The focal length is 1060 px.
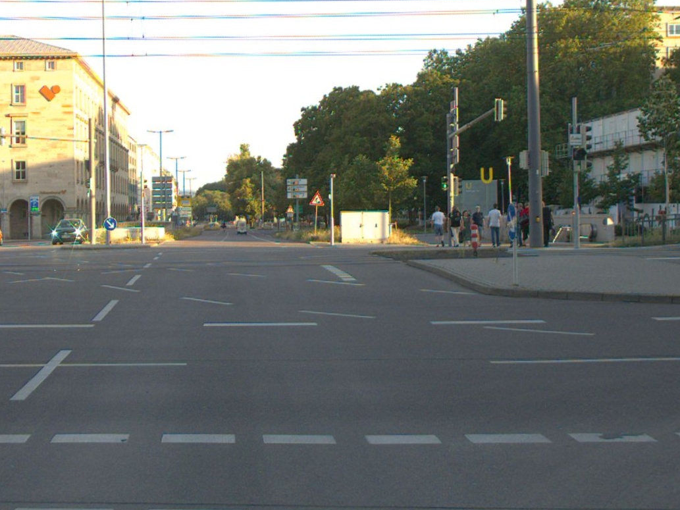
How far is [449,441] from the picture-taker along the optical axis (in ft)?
23.6

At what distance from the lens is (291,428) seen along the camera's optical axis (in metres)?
7.49

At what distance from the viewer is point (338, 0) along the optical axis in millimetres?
27171

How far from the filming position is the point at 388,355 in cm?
1098

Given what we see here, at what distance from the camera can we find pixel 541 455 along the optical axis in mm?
6866

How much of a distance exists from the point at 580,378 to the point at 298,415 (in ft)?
9.88

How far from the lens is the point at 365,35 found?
27.3 m

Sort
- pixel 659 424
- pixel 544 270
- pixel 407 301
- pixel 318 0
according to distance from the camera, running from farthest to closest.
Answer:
1. pixel 318 0
2. pixel 544 270
3. pixel 407 301
4. pixel 659 424

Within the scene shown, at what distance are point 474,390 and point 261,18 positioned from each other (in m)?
22.0

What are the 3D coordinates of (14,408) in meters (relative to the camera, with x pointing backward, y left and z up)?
(-7.99, 2.48, -1.12)

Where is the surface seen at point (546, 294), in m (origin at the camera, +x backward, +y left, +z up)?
(-16.99, -3.20, -0.58)

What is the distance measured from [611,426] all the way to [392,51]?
23.6m

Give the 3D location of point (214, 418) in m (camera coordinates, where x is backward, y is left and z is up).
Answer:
(-7.76, 0.92, -1.14)

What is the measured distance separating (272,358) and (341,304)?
5.59m

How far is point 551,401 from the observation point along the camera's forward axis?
27.9 ft

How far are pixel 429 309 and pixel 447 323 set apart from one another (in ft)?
5.20

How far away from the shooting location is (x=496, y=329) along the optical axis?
517 inches

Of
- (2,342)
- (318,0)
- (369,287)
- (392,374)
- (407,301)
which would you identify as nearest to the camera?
(392,374)

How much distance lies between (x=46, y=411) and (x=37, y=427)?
0.59 metres

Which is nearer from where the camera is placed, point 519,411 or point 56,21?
point 519,411

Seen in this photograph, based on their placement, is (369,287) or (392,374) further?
(369,287)

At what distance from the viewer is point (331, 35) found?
27.1 meters

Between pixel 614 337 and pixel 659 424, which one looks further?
pixel 614 337
